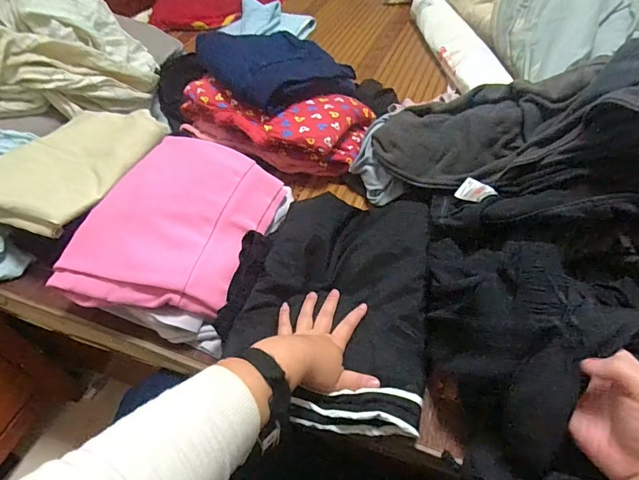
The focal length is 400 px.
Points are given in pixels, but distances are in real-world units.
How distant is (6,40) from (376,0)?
1105 millimetres

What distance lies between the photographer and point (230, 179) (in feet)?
1.982

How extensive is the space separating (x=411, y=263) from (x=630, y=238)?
26.1 centimetres

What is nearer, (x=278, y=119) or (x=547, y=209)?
(x=547, y=209)

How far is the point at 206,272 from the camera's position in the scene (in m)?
0.540

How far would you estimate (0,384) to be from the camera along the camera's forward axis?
2.701 feet

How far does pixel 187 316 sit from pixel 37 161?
37.8 centimetres

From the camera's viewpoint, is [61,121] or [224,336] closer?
[224,336]

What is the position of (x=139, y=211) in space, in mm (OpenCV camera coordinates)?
(-247, -40, 554)

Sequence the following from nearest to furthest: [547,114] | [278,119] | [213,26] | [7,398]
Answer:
[547,114]
[278,119]
[7,398]
[213,26]

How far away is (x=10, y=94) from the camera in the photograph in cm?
71.1

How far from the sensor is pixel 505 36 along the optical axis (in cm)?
91.1

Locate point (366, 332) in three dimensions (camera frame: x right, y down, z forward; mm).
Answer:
(62, 123, 537)

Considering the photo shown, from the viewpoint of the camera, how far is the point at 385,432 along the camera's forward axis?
0.442 meters

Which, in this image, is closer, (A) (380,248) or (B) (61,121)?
(A) (380,248)

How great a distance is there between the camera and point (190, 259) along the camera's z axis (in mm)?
540

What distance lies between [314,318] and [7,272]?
510mm

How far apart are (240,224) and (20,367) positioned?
0.644 m

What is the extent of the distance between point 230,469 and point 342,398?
16.1 centimetres

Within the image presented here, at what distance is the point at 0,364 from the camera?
31.76 inches

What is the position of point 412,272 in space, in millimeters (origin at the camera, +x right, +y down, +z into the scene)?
(126, 44, 549)

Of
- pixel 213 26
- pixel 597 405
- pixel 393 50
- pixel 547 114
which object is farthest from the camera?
pixel 213 26

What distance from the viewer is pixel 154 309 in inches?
20.90
